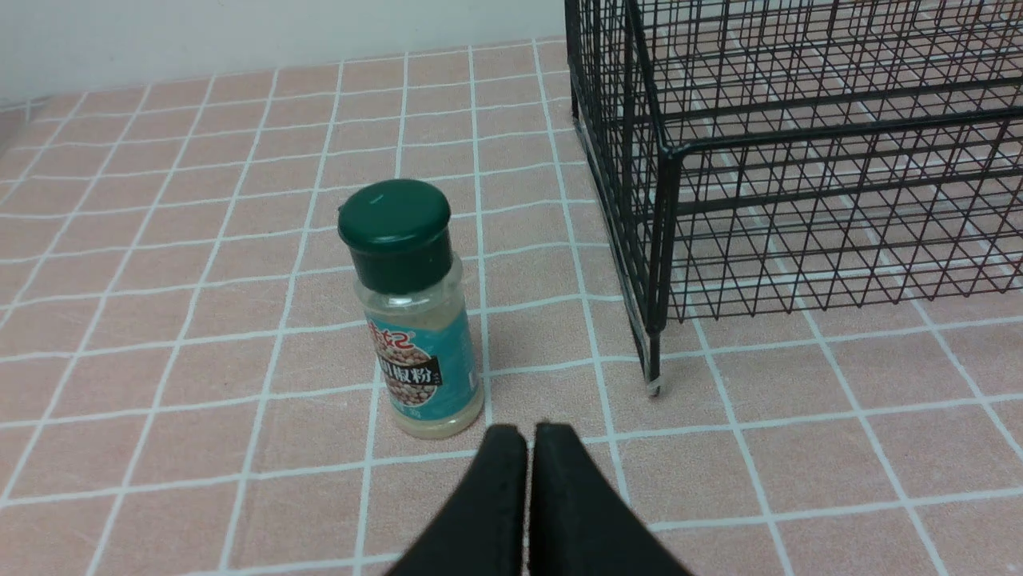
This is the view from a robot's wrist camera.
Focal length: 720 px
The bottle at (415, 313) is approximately 3.4 cm in width.
